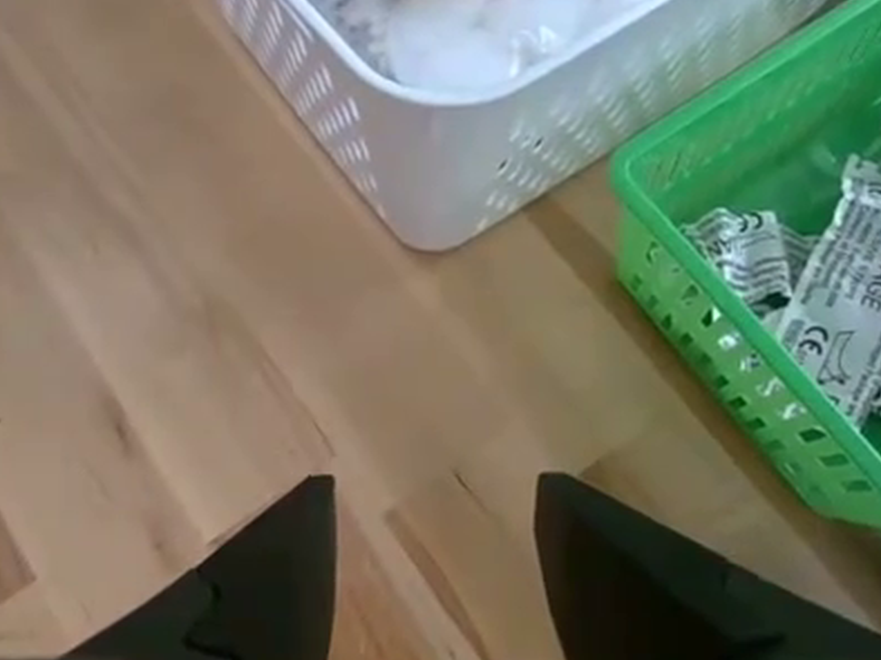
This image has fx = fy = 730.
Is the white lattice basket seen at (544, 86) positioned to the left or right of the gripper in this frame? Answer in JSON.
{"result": "right"}

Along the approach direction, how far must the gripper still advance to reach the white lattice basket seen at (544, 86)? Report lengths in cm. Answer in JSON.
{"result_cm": 6.2}

